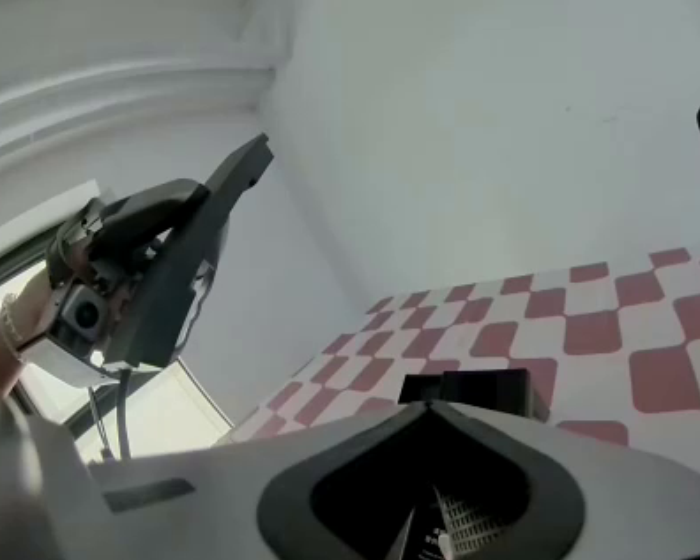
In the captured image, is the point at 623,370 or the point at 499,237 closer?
the point at 623,370

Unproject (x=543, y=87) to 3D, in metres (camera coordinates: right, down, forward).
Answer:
(0.594, -0.650, 0.596)

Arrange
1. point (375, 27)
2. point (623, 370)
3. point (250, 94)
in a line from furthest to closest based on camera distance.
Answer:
point (250, 94) → point (375, 27) → point (623, 370)

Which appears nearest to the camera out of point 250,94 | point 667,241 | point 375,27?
point 667,241

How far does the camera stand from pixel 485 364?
1.035ft

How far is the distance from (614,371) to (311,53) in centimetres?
164.0

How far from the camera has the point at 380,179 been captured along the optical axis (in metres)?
1.22

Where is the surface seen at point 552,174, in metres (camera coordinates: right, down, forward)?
(0.686, -0.378, 0.708)

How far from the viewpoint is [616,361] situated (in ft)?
0.60

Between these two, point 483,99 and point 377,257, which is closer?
point 483,99

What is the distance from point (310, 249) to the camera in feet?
5.68

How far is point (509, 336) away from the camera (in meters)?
0.34

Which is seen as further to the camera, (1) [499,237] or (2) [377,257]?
(2) [377,257]

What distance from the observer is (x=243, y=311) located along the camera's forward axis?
143.8 centimetres

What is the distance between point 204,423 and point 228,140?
1582 millimetres

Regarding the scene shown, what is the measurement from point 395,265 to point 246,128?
49.86 inches

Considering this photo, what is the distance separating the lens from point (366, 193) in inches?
51.80

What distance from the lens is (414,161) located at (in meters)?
1.06

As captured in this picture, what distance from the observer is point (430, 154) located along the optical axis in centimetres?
99.8

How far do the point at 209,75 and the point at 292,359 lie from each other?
1589 mm

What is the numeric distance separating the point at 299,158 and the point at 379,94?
25.92 inches

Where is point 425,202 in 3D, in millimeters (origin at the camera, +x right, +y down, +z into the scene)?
(322, -348, 1119)

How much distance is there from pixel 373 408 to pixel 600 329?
329 millimetres
